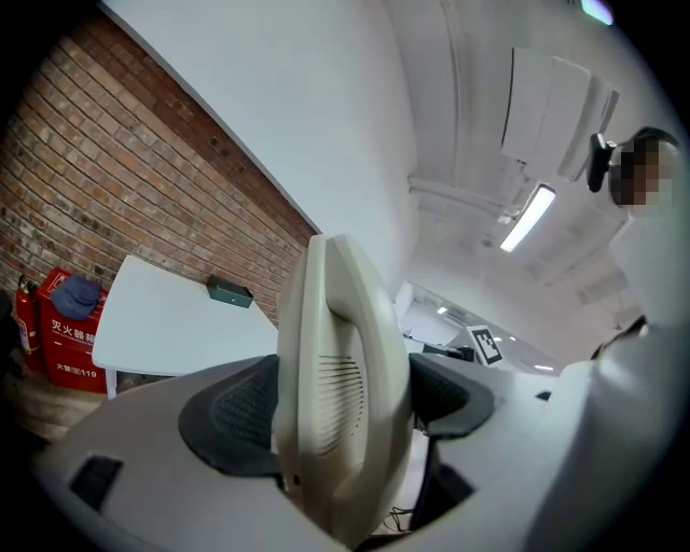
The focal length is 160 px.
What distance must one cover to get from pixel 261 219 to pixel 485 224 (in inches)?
118.33

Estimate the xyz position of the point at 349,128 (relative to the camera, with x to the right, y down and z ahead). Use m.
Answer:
(0.034, -0.984, 0.858)

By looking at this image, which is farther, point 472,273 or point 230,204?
point 472,273

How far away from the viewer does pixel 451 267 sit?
123.67 inches

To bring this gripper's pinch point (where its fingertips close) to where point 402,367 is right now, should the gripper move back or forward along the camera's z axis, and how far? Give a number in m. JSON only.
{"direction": "back", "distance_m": 0.047}

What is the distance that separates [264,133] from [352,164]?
2.184 feet

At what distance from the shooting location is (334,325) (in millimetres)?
78

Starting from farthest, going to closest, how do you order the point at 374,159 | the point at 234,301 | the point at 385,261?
the point at 385,261 > the point at 374,159 > the point at 234,301

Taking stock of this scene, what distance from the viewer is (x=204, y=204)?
59.9cm

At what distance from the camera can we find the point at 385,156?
1.287 meters

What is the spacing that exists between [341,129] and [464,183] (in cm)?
187.1

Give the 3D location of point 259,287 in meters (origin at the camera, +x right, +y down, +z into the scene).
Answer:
(-0.606, 0.072, 1.079)

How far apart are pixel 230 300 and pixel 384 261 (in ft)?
6.744

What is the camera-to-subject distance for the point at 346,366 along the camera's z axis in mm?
78

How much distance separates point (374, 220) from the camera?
1639mm

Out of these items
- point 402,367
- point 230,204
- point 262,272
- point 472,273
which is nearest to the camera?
point 402,367

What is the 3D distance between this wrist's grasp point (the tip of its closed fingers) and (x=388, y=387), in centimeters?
5.6

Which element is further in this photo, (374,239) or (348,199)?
(374,239)

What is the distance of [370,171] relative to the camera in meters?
1.232

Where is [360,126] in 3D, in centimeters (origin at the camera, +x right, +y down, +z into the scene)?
(11.2, -107.0, 91.0)

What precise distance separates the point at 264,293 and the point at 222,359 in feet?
2.323

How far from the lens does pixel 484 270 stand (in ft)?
9.307

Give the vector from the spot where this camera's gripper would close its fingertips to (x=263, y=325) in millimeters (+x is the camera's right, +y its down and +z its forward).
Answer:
(-484, 228, 770)

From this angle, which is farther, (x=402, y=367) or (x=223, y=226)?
(x=223, y=226)

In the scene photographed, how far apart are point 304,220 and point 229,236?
535 millimetres

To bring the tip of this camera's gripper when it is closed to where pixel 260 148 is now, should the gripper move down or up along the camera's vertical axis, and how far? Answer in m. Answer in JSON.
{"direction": "up", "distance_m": 0.629}

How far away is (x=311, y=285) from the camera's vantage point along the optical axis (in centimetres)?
7.8
